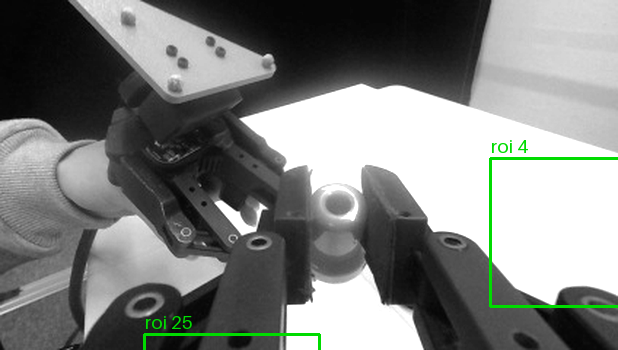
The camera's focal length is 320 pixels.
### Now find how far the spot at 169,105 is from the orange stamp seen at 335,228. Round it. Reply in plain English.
The segment joining the orange stamp seen at 335,228 and the spot at 169,105 has a length of 10cm.

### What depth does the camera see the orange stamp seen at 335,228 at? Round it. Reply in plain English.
From the viewpoint of this photo, the orange stamp seen at 335,228 is 9cm away.

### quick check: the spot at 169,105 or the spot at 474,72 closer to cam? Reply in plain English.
From the camera's viewpoint, the closer of the spot at 169,105 and the spot at 474,72 is the spot at 169,105.

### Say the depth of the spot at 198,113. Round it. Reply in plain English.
From where the picture was taken, the spot at 198,113 is about 15cm away.

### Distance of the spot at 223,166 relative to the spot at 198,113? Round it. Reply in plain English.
The distance separating the spot at 198,113 and the spot at 223,166 is roughly 5cm.

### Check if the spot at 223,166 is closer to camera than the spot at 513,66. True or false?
true

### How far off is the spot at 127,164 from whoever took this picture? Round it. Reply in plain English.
As far as I can tell, the spot at 127,164 is 16cm from the camera.

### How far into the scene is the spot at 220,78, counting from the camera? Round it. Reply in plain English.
Measured from the camera, the spot at 220,78 is 14cm away.

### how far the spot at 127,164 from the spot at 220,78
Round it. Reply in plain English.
As the crow flies, the spot at 127,164 to the spot at 220,78 is 7cm.

